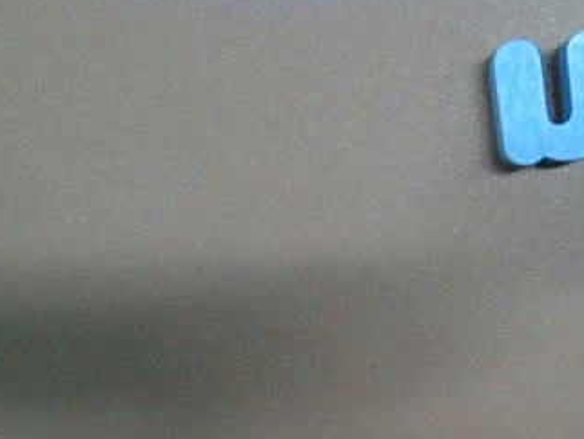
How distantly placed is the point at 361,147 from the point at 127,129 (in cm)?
4.9

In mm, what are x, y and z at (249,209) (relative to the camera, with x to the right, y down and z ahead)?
(-8, -2, 152)

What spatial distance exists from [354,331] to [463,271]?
1.05 inches

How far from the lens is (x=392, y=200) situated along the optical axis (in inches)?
5.79

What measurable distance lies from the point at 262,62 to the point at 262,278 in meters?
0.044

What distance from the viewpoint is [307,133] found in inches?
5.88

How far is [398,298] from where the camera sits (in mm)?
148

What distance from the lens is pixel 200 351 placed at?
0.508 feet

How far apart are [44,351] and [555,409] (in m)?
0.112

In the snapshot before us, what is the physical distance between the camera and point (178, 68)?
0.153 metres

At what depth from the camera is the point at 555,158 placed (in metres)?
0.135

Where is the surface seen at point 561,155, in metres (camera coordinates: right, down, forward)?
(0.053, -0.013, 0.135)

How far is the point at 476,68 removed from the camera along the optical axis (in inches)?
5.65

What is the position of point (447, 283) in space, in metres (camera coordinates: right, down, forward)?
(0.033, 0.014, 0.146)

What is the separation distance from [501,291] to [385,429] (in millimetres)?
39

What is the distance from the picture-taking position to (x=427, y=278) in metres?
0.146

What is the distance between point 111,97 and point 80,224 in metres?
0.027

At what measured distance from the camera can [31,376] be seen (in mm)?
161
